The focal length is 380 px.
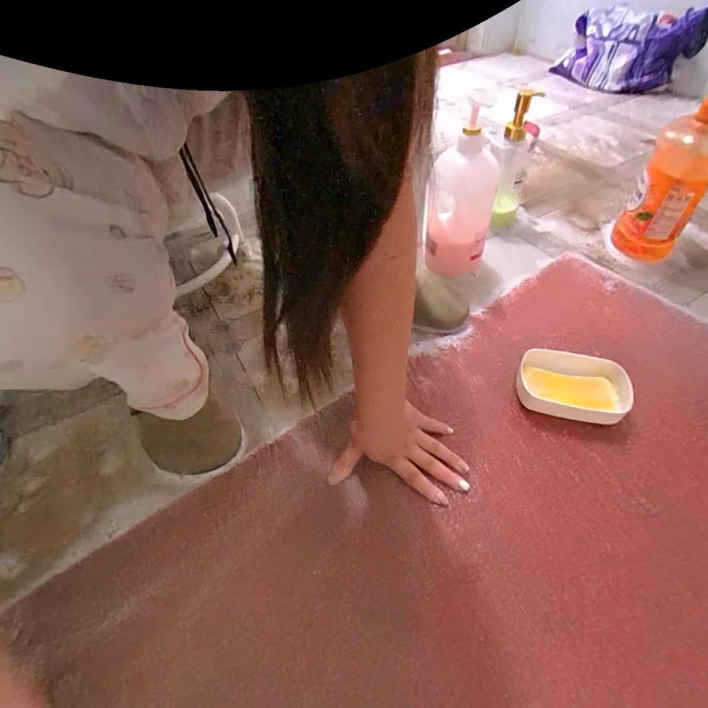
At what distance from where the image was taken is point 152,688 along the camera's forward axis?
31.6 cm

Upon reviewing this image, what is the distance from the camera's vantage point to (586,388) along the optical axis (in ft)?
1.536

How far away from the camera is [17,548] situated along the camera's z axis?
39.8 cm

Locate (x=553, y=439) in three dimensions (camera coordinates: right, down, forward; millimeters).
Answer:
(234, 101, 437)

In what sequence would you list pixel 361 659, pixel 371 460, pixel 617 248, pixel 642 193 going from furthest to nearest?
pixel 617 248 > pixel 642 193 > pixel 371 460 > pixel 361 659

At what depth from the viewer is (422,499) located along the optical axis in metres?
0.400

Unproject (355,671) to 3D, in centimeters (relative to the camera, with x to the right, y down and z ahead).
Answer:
(0.2, 27.4, 32.4)

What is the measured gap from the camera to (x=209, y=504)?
41.1cm

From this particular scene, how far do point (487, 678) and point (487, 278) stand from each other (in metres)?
0.517

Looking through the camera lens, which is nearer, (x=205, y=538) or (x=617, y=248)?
(x=205, y=538)

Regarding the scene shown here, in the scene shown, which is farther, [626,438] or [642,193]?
[642,193]

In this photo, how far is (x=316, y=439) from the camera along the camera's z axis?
44.8 cm

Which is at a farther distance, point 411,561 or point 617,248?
point 617,248

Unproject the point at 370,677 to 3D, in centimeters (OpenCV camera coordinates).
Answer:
(1.5, 27.7, 32.0)

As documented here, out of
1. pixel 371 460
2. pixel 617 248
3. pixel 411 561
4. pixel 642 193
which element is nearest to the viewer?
pixel 411 561

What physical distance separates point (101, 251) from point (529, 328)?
0.515 m

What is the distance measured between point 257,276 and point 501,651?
594mm

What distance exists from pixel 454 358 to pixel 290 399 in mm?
228

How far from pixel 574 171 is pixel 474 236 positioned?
1.595 ft

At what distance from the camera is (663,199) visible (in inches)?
22.76

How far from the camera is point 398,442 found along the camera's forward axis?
42.7 cm

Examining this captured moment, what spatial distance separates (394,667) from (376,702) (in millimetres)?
28

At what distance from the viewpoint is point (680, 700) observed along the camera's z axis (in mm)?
278
